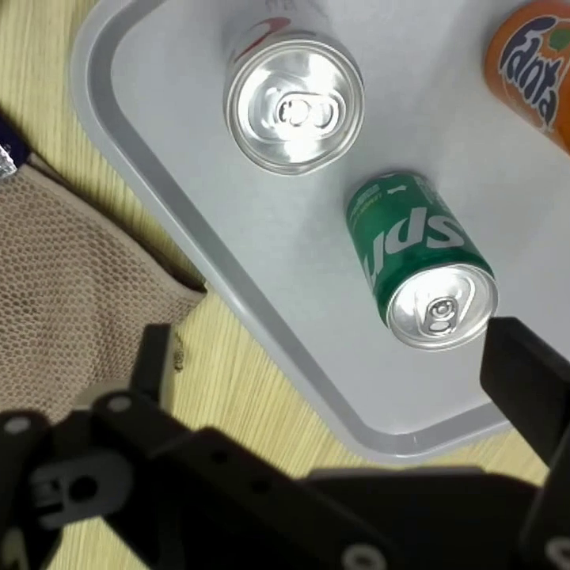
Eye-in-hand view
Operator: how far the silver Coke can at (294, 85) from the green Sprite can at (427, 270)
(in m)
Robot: approximately 0.108 meters
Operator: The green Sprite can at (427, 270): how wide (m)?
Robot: approximately 0.054 meters
